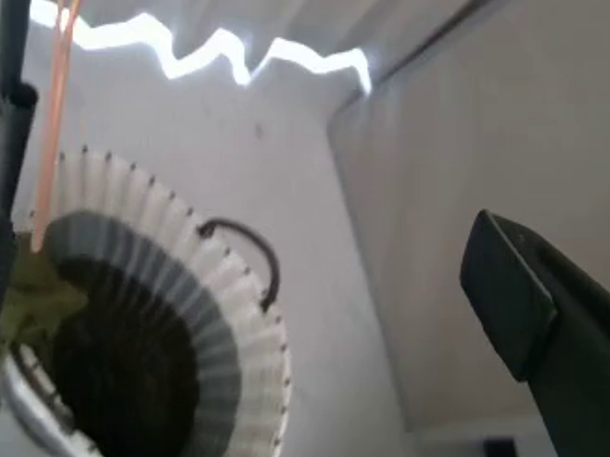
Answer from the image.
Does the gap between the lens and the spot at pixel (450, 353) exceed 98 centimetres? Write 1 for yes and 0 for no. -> 1
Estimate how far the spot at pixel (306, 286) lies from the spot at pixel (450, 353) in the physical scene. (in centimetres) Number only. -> 35
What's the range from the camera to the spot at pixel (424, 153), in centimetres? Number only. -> 145
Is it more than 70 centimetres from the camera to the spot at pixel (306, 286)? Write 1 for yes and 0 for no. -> 1
